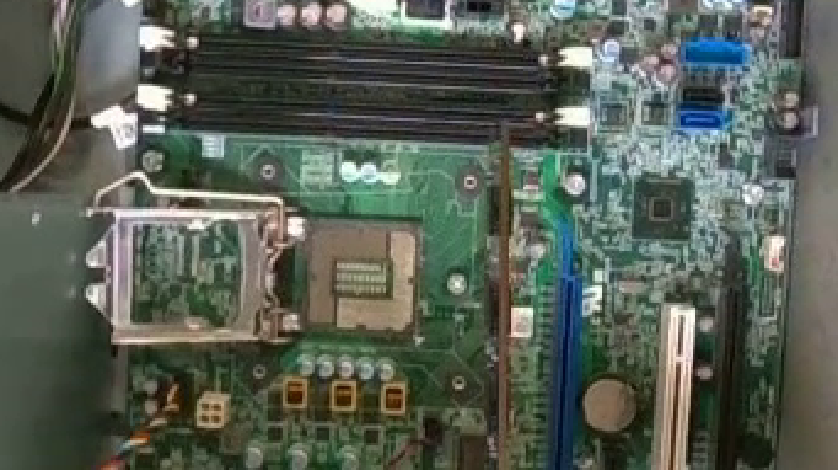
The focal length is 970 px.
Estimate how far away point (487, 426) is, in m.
0.36
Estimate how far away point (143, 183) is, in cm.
35.7
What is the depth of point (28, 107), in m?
0.37
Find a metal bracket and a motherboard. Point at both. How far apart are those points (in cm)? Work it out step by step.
Metal bracket: pixel (264, 225), depth ≈ 35.6 cm
Motherboard: pixel (603, 121), depth ≈ 35.6 cm
Difference in the image plane ≈ 13.0 cm
Depth difference = 35.6 - 35.6 = 0.0 cm
Total distance = sqrt(difference in the image plane^2 + depth difference^2) = sqrt(13.0^2 + 0.0^2) = 13.0 cm
